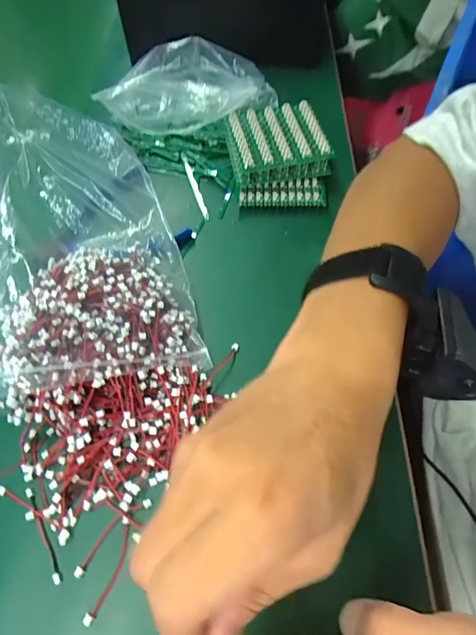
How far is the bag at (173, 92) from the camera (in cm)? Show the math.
Edges: (107, 111), (253, 63)
True span ≈ 15.8 cm
Span in pixels = √((253 − 107)² + (111 − 63)²) = 154 px
Focal length ≈ 410 px
Depth = focal length × true span / span in pixels = 410 × 15.8 / 154 = 42.1 cm
